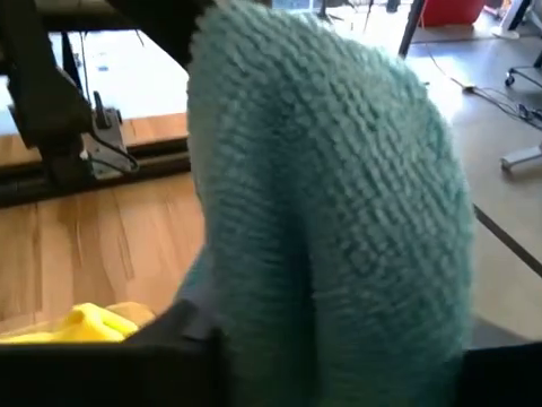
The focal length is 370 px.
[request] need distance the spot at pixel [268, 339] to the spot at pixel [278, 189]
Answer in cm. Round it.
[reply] ~3 cm.
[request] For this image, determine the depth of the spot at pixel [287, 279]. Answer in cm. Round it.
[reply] ~6 cm.
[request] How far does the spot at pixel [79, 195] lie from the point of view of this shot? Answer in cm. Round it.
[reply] ~53 cm.
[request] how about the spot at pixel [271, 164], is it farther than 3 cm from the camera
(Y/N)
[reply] Y.
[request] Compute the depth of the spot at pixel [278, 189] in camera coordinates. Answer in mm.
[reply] ~62 mm.
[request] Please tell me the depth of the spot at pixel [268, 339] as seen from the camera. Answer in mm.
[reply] ~66 mm.
